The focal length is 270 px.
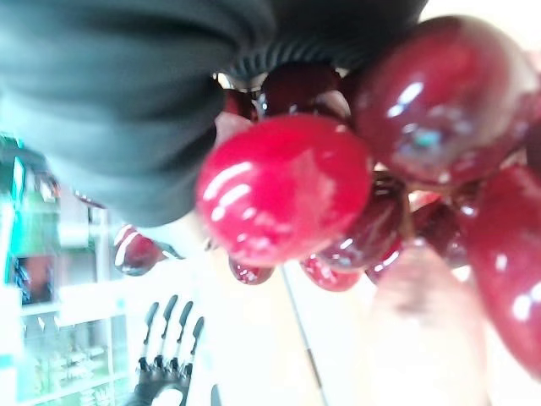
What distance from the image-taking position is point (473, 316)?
6.4 centimetres

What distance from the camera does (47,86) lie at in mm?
43

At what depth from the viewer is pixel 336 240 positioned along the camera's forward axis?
73mm

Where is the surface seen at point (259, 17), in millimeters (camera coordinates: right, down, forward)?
(0, -37, 50)

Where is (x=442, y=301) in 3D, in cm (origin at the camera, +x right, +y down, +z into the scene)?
(4.5, 2.1, 6.6)

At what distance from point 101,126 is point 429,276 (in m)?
0.083

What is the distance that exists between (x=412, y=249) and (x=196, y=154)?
0.211ft

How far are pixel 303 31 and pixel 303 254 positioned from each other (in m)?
0.052

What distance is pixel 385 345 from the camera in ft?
0.228

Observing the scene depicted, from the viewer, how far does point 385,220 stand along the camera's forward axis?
73 mm

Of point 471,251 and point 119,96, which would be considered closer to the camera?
point 119,96

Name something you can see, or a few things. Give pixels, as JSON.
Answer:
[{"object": "grapes", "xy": [288, 185]}]

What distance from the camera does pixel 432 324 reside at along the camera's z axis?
0.212 ft

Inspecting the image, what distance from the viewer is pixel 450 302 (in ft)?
0.214

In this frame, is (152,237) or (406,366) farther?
(152,237)

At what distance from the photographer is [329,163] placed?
0.059 meters

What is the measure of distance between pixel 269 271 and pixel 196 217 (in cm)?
6.6

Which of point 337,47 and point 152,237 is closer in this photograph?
point 337,47
